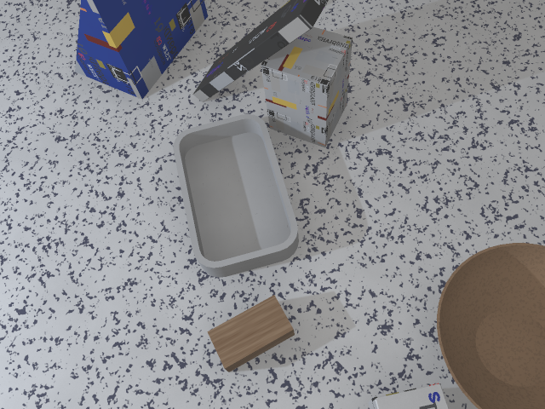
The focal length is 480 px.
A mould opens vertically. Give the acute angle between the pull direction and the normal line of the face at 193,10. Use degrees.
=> 90
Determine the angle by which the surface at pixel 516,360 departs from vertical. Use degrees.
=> 90
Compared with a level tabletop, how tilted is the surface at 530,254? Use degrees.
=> 64
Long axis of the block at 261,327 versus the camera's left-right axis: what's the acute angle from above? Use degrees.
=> 28
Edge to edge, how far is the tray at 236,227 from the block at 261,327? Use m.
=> 0.033
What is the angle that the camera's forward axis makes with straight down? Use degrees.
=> 27
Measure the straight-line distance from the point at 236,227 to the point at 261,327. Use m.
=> 0.098
